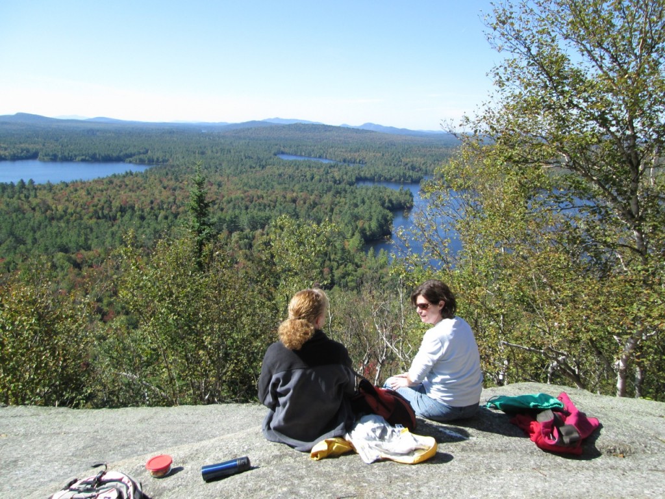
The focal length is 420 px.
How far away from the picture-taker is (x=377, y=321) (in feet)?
59.4

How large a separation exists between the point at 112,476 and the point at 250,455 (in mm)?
1317

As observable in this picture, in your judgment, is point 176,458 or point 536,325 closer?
point 176,458

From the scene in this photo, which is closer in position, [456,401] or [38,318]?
[456,401]

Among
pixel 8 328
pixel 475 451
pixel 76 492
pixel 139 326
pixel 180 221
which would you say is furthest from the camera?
pixel 180 221

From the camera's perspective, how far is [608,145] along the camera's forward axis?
8.27 m

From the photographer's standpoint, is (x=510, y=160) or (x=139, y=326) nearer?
(x=510, y=160)

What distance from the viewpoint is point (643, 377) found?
9.55 m

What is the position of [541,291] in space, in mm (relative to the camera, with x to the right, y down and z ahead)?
(4589, 918, 9297)

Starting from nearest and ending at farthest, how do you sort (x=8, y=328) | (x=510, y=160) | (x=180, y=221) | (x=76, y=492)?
1. (x=76, y=492)
2. (x=510, y=160)
3. (x=8, y=328)
4. (x=180, y=221)

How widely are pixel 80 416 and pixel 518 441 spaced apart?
7119 millimetres

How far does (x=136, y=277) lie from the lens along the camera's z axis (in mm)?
12562

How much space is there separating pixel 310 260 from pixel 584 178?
853cm

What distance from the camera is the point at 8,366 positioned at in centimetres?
1101

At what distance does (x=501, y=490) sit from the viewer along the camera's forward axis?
3615mm

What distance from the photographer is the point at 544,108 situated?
341 inches

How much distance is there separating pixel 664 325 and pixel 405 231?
8.98 metres

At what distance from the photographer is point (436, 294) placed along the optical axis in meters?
4.43

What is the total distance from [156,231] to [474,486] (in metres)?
74.5

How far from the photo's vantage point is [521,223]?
395 inches

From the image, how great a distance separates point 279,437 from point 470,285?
8.57m

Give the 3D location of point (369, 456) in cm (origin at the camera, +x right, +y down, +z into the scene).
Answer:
(34, 194, 398)

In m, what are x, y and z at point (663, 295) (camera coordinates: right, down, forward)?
(5.47, 0.77, 7.02)
